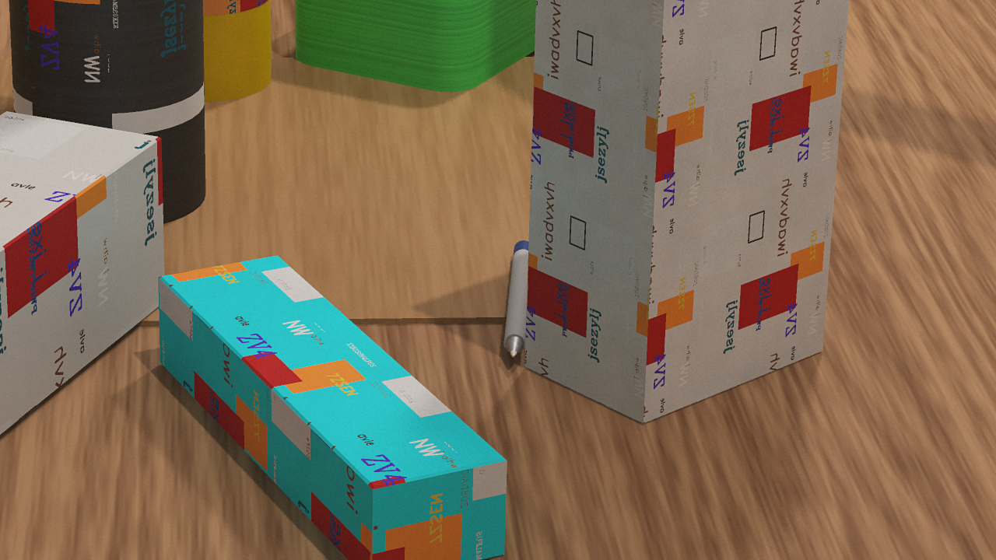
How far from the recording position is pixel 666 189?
1001 millimetres

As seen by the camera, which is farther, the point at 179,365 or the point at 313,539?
the point at 179,365

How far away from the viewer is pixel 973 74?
137.7cm

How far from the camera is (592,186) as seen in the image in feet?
3.34

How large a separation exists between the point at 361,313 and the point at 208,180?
146 millimetres

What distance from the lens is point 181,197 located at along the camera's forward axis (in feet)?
3.89

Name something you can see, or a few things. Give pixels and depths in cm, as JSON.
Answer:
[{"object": "pen", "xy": [517, 301], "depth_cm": 110.2}]

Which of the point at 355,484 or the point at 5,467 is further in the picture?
the point at 5,467

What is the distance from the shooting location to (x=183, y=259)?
1150 mm

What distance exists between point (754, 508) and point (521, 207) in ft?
0.86

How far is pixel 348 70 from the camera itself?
4.428 feet

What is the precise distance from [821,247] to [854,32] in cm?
37.8

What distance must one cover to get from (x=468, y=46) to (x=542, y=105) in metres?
0.30

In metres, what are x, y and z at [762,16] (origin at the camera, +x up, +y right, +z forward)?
(0.089, 0.090, 1.007)

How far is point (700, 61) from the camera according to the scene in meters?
0.99

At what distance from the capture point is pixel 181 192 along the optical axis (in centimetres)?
118.4

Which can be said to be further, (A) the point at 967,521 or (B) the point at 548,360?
(B) the point at 548,360

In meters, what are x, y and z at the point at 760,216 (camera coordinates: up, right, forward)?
(0.022, 0.092, 1.040)
